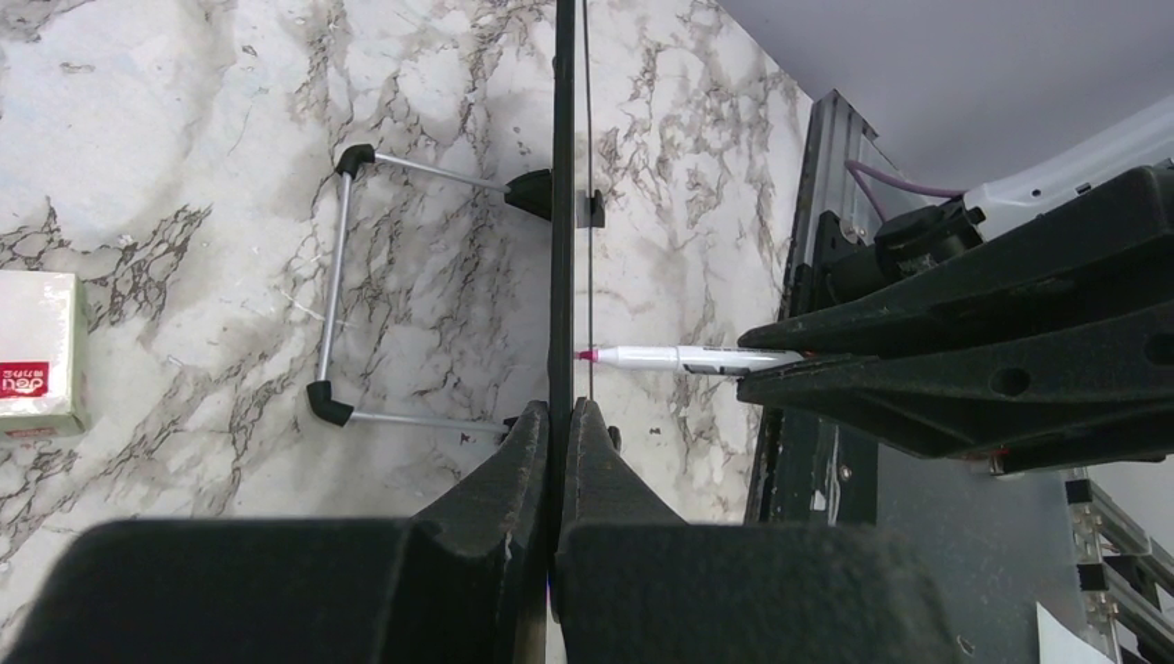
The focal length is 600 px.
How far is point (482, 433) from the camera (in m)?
0.33
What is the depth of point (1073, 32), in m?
0.63
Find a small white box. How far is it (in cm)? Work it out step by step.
Position in the image: (42, 303)
Edge pixels: (44, 273), (44, 437)
Apparent span = 437 − 273 = 164 px
True span ≈ 6.1 cm
Distance from the camera = focal length × true span ÷ apparent span = 600 × 6.1 ÷ 164 = 22.3 cm
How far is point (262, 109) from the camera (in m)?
0.32
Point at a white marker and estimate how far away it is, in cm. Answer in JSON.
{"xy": [706, 360], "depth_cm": 20.7}
